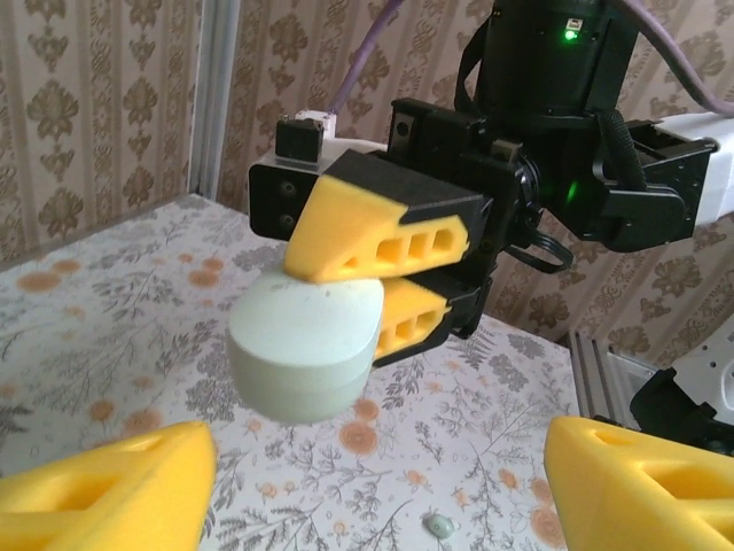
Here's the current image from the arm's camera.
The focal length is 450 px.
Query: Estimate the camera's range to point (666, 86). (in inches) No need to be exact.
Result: Close to 23 inches.
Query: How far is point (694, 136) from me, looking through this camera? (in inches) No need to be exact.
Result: It's about 10 inches away.
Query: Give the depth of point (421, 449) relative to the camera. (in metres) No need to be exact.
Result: Close to 0.47 metres.
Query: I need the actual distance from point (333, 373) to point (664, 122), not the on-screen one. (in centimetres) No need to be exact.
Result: ~29 centimetres
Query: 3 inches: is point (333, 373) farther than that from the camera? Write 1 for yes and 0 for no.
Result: 1
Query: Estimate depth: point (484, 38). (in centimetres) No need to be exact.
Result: Close to 23 centimetres.
